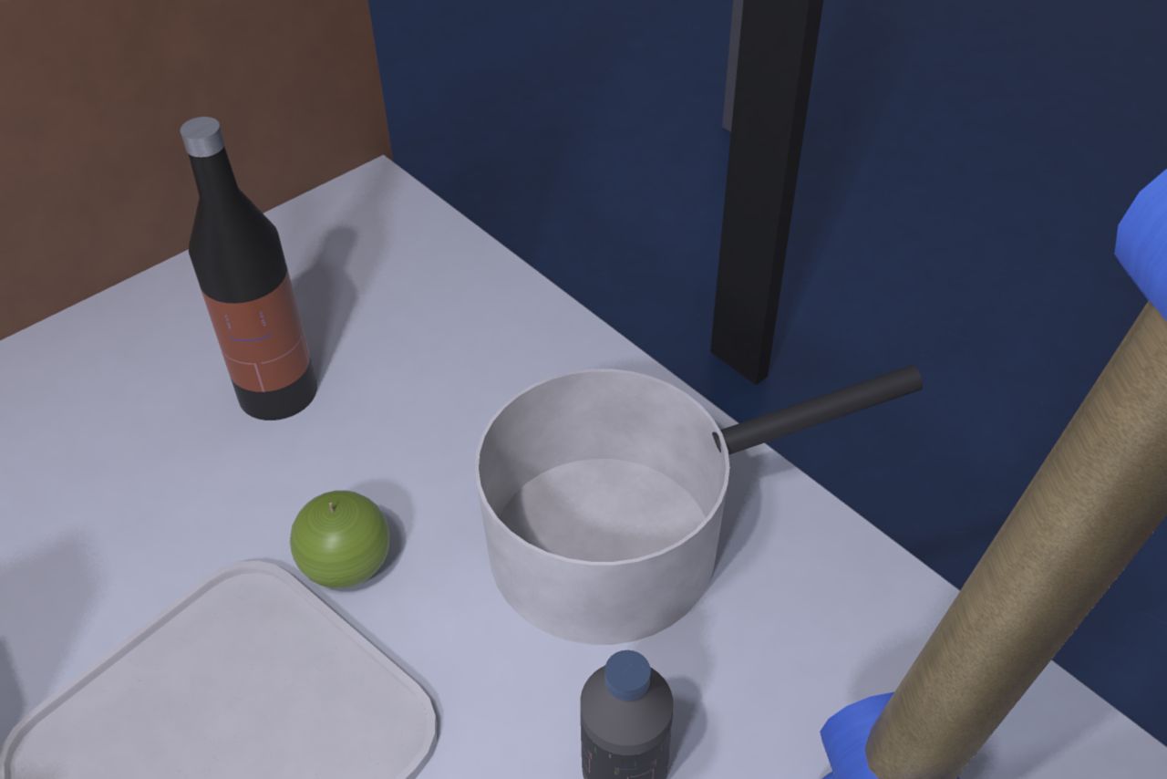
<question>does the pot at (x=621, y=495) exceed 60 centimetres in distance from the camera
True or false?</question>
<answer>true</answer>
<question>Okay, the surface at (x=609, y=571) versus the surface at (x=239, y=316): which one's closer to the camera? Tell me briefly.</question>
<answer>Going with the surface at (x=609, y=571).</answer>
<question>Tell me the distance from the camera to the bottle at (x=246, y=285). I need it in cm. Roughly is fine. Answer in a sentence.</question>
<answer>It's about 99 centimetres away.</answer>
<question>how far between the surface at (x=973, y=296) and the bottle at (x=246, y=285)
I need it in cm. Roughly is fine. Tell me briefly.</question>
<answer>Estimated: 190 centimetres.</answer>
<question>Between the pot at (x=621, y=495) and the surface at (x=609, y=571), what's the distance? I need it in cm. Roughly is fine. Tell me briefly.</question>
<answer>Roughly 18 centimetres in a straight line.</answer>
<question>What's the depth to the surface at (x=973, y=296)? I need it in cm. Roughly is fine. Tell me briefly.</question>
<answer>Looks like 251 centimetres.</answer>
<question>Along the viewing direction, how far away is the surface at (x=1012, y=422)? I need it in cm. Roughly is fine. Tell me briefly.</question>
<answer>226 centimetres from the camera.</answer>
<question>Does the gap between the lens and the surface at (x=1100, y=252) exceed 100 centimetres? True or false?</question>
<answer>true</answer>
